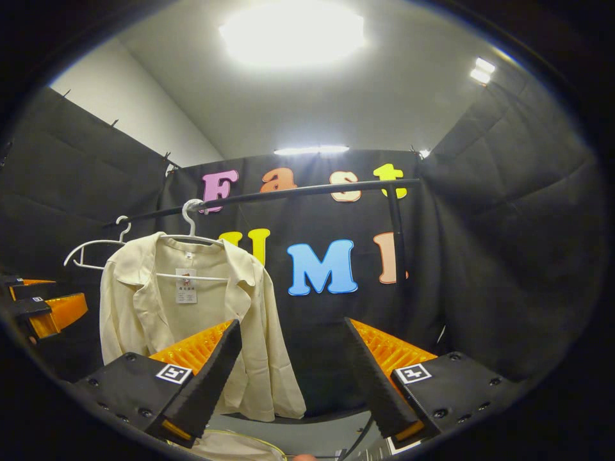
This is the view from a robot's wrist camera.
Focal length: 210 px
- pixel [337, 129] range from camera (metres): 2.56
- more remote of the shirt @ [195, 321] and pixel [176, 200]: pixel [176, 200]
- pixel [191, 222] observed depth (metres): 0.39
